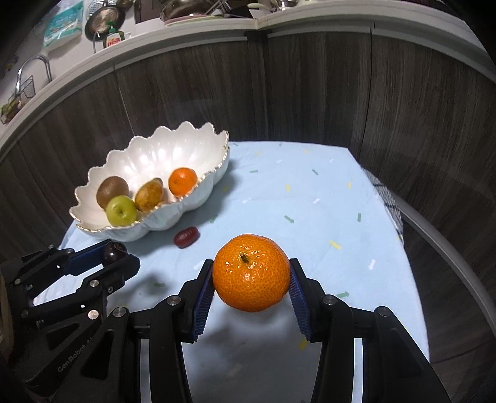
**To widen the gap between the green apple and the mandarin seen at (250, 272) by nudging only the mandarin seen at (250, 272), which side of the mandarin seen at (250, 272) do you touch, right or left, in the camera's view?**
left

**Say the green apple is blown rightward. Does it drift toward the middle or the edge of the image?**
the middle

**A shout from the camera bounces off each object. Which of the green apple or the mandarin seen at (250, 272) sends its echo back quicker?**
the mandarin

**Moving straight from the camera at a steady speed, which of the mandarin seen at (250, 272) or the green apple would be reached later?**
the green apple

